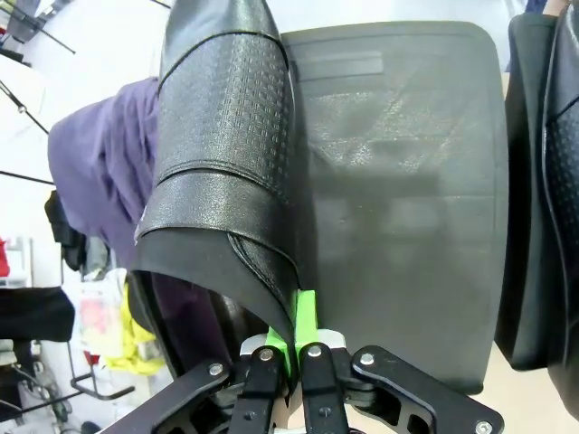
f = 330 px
Compared to the black leather shoe at (227, 136), how much farther from the lens is the matte-black stand at (407, 181)?
[A] 25 centimeters
[B] 13 centimeters
[C] 3 centimeters
[D] 6 centimeters
D
Which one is farther, camera-wise: pixel (301, 150) or pixel (121, 212)?
[A] pixel (301, 150)
[B] pixel (121, 212)
B
How far is pixel (398, 46) from me, looking through this camera?
[A] 8 centimeters
[B] 17 centimeters
B
Going by depth from the camera, is pixel (198, 383) the nearer one relative to pixel (344, 289)?
[A] No
[B] Yes
B
If I'm looking through this camera, how far away is pixel (208, 188)?
[A] 18 centimeters
[B] 11 centimeters
B
How far back from the lens is pixel (307, 122)?
[A] 19 centimeters
[B] 4 centimeters
[C] 12 centimeters
[D] 7 centimeters
A
